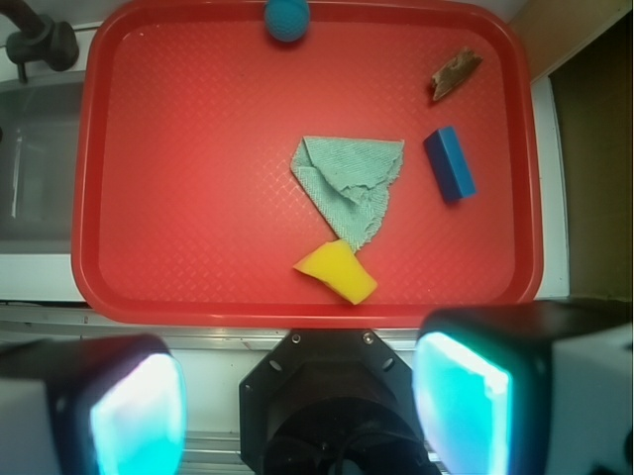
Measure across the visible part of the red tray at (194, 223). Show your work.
Actual size ≈ 40.5 cm
Edges: (78, 163), (536, 163)
Size in the image = 536 - 78 = 458 px
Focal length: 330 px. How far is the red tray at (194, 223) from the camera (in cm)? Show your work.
Distance = focal length * actual size / size in the image = 330 * 40.5 / 458 = 29.2 cm
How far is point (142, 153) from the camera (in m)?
0.289
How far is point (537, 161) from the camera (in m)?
0.280
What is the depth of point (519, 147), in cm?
28.7
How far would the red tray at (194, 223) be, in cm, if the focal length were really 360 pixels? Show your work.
Distance = focal length * actual size / size in the image = 360 * 40.5 / 458 = 31.8 cm
